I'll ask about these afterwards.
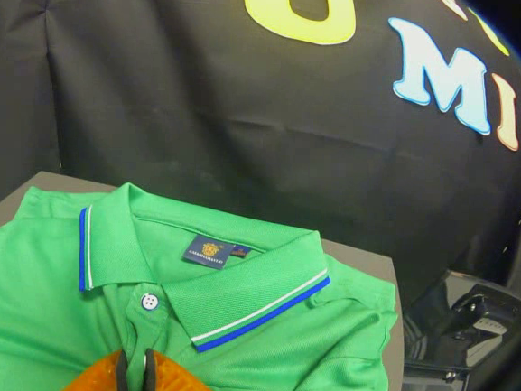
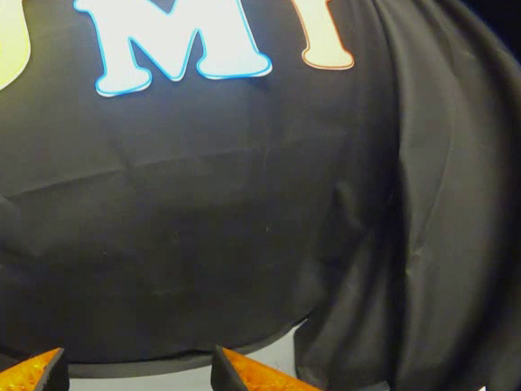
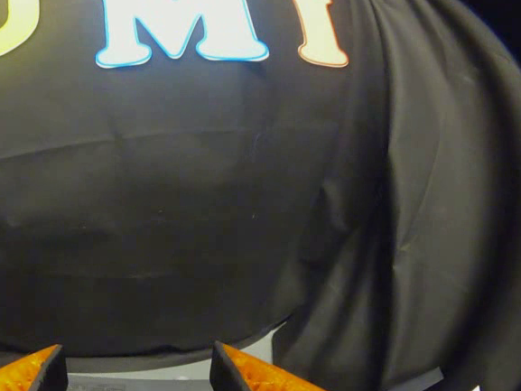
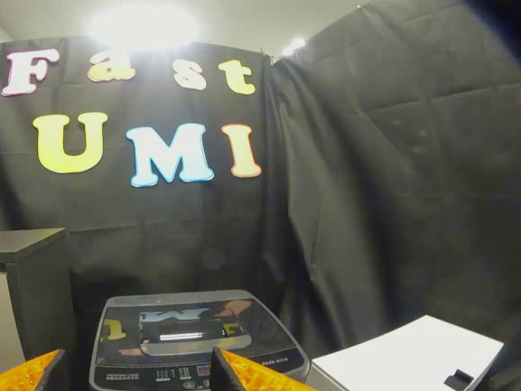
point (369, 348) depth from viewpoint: 24.7 inches
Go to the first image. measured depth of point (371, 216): 32.7 inches
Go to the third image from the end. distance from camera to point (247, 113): 24.0 inches
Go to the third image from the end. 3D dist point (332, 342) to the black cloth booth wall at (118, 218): 35.3 inches
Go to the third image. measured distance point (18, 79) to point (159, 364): 45.4 inches
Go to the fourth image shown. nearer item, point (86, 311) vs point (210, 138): point (86, 311)
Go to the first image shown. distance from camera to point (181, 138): 28.8 inches
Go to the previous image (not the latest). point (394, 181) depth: 27.5 inches
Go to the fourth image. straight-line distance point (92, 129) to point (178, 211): 21.9 inches
